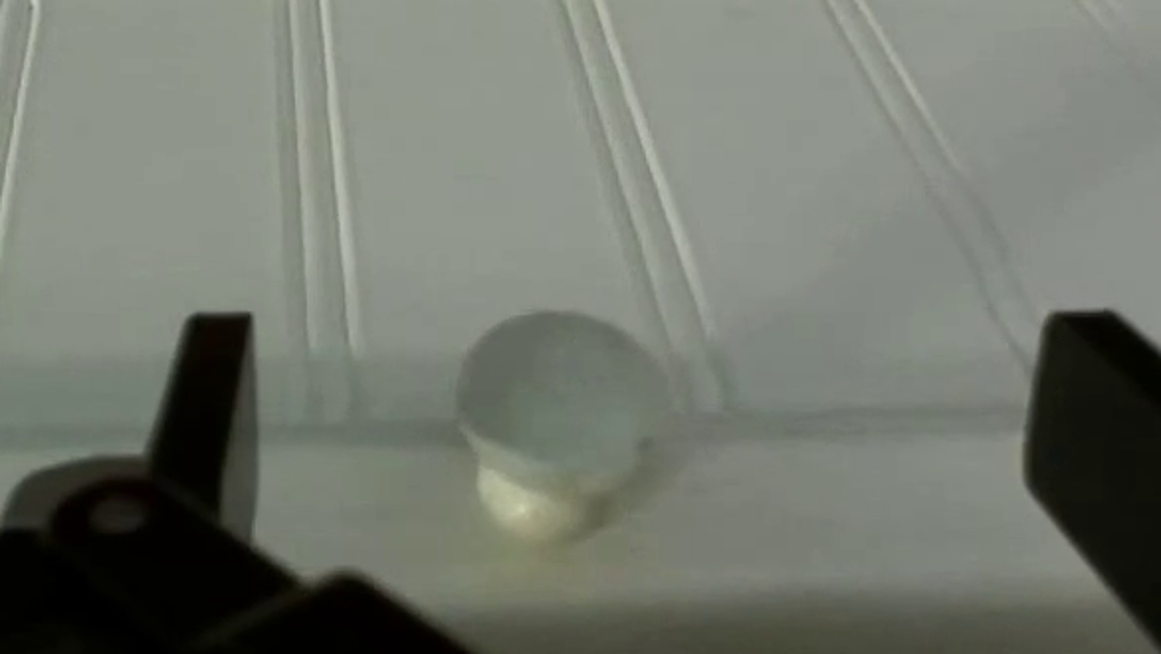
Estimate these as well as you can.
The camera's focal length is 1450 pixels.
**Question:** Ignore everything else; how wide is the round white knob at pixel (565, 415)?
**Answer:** Something like 2.8 cm.

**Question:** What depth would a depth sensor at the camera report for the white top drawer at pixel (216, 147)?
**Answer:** Depth: 25.2 cm.

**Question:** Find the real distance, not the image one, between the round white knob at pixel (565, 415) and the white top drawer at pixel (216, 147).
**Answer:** I'd say 9.9 cm.

